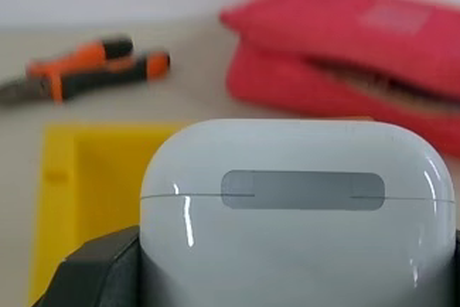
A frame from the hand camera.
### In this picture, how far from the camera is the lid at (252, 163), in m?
0.09 m

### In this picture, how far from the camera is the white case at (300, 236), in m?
0.09 m

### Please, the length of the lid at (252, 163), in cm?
5 cm

